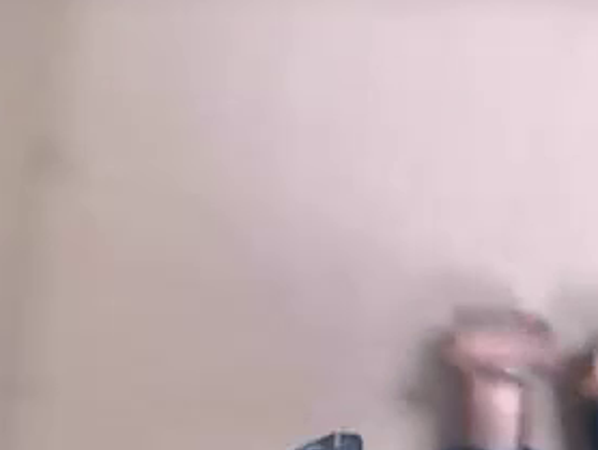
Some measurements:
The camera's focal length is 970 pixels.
the point at (558, 300) / the point at (549, 169) distance (centimeters): 2.3
depth of the point at (549, 169) (centimeters): 16.6
estimated depth of the point at (69, 181) (centimeters): 19.1
